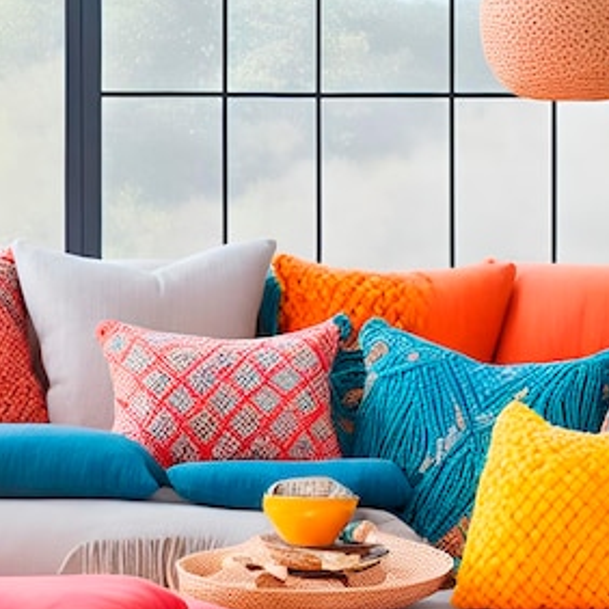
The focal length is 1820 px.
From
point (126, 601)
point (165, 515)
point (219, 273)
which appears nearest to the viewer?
point (126, 601)

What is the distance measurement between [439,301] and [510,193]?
26.7 inches

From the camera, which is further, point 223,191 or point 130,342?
point 223,191

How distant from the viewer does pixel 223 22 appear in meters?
4.43

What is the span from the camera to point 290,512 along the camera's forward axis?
2971 mm

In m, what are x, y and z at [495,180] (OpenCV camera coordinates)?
(0.46, -0.30, 4.36)

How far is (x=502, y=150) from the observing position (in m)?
4.36

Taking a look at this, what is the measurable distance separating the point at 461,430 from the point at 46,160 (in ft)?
5.51

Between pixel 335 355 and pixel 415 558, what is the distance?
63 cm

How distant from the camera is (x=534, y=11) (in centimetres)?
350

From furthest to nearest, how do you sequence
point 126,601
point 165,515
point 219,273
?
point 219,273, point 165,515, point 126,601

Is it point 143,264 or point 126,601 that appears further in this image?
point 143,264

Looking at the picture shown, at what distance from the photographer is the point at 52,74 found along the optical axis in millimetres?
4664

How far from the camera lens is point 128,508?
10.8ft

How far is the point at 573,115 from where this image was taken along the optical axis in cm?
435

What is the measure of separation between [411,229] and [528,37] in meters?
0.96

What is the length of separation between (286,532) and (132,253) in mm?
1572

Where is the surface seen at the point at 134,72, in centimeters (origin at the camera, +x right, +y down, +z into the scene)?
(-40, -56, 444)

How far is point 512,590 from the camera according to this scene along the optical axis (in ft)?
9.82

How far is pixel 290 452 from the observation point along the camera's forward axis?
11.5 feet

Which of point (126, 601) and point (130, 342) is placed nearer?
point (126, 601)

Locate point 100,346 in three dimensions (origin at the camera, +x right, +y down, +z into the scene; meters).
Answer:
(-0.42, 0.09, 3.77)

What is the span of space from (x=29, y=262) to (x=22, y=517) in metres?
0.77
